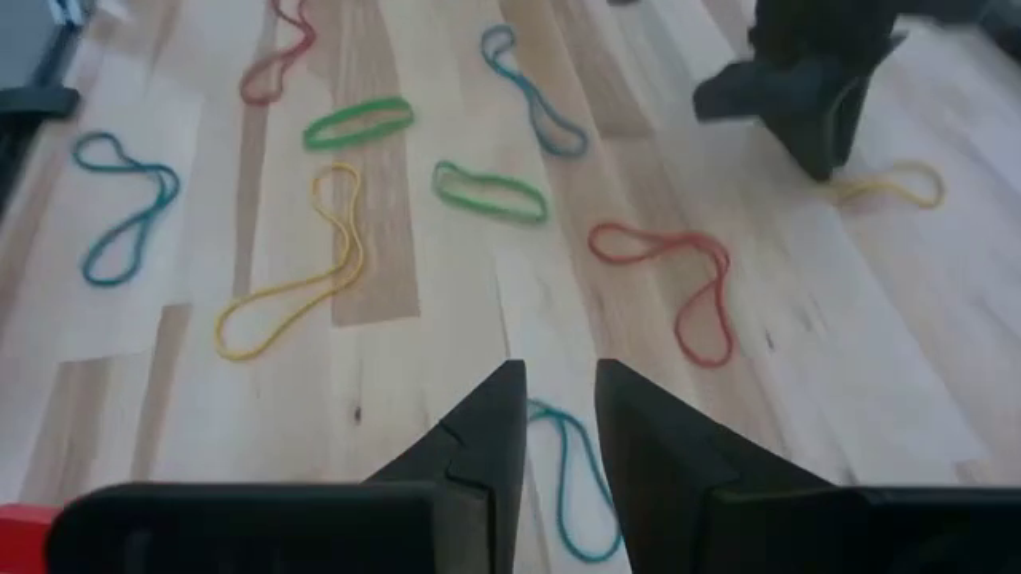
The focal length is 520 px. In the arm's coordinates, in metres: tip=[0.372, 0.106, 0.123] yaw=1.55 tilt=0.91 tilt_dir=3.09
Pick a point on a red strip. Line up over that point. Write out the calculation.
Red strip: at (664, 241)
Spot straight below the gripper: (521, 498)
Gap right in the image ≈ 0.086 m
Gap up in the image ≈ 0.145 m
Image right, in the arm's axes = (cos(yaw), sin(yaw)) = (cos(1.55), sin(1.55)) = (0.021, 1.000)
Image up, in the arm's axes = (-sin(yaw), cos(yaw)) = (-1.000, 0.021)
Move = gap right × image right + gap up × image up = 0.086 × (0.021, 1.000) + 0.145 × (-1.000, 0.021) = (-0.143, 0.089) m
New position = tip + move = (0.372, 0.106) + (-0.143, 0.089) = (0.229, 0.195) m
Length of the move = √((-0.143)² + 0.089²) = 0.168 m
Lined up before moving (within 0.02 m)? 0.168 ≥ 0.02, so no
